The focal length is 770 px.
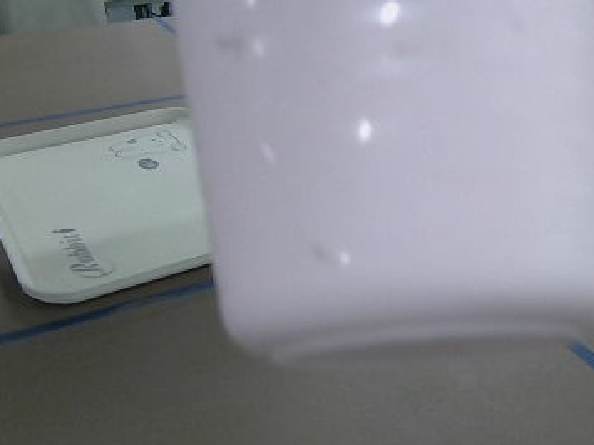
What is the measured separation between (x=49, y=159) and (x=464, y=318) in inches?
26.17

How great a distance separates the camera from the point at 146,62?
1.033 metres

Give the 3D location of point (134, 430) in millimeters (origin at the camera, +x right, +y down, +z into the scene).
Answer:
(-84, 109, 410)

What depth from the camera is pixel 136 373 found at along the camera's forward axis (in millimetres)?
453

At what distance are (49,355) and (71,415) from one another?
62mm

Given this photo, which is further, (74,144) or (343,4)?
(74,144)

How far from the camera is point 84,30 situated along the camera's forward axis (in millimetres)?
1189

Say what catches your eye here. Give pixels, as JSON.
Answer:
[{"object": "cup", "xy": [399, 91]}]

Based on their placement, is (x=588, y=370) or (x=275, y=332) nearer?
(x=275, y=332)

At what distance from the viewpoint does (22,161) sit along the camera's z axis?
73.9 cm

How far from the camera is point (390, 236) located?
5.04 inches

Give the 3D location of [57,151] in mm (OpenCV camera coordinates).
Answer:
(-226, -67, 761)

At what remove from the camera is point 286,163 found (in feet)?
0.439

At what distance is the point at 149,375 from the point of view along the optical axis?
1.478 ft

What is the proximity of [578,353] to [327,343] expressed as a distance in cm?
35.0

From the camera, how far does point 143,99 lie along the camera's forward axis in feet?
2.949

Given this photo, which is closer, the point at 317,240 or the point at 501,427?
the point at 317,240

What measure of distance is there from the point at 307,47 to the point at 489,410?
32.0 centimetres
